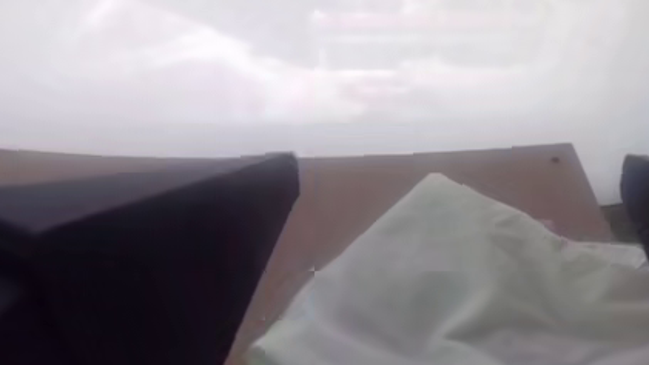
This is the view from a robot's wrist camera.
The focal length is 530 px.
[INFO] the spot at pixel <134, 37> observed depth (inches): 23.9
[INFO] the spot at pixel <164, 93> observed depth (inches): 26.3
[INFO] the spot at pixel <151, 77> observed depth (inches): 25.6
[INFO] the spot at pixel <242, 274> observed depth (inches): 3.7
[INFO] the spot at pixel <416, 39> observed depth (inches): 22.8
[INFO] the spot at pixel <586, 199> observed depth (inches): 14.8
